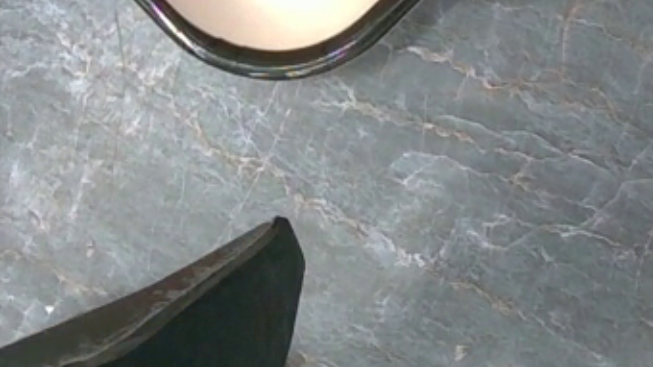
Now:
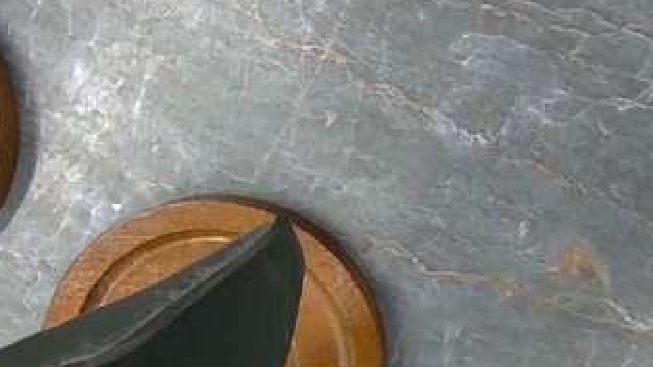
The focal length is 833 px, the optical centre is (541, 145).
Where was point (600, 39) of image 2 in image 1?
[544, 164]
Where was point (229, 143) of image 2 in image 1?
[164, 251]
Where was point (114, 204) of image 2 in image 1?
[46, 306]
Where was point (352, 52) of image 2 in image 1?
[290, 166]
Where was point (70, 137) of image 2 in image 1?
[4, 237]
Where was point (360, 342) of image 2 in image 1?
out of view
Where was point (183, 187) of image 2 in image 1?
[116, 293]
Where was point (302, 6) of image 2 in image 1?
[242, 117]
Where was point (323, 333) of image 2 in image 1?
out of view
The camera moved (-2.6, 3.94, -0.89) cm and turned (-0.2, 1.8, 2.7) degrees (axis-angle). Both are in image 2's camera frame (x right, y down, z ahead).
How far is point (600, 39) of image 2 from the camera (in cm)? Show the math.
In image 1: (544, 164)
Lens distortion: small
Without the rotation = (544, 164) rotated by (0.2, -1.8, -2.7) degrees = (519, 162)
Parallax in y = 162 - 39 = 123 px
Pixels from centre = 162 - 145 = 17 px
Depth = (focal length * move down - pixels from centre * move ahead) / parallax = (833 * 3.94 - 17 * (-0.89)) / 123 = (3282.02 - (-15.13)) / 123 = 3297.15 / 123 = 26.8 cm
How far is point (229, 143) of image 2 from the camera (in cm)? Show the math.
In image 1: (164, 251)
Lens distortion: small
Without the rotation = (164, 251) rotated by (0.2, -1.8, -2.7) degrees = (138, 268)
Parallax in y = 268 - 143 = 125 px
Pixels from centre = 268 - 145 = 123 px
Depth = (focal length * move down - pixels from centre * move ahead) / parallax = (833 * 3.94 - 123 * (-0.89)) / 125 = (3282.02 - (-109.47)) / 125 = 3391.49 / 125 = 27.1 cm
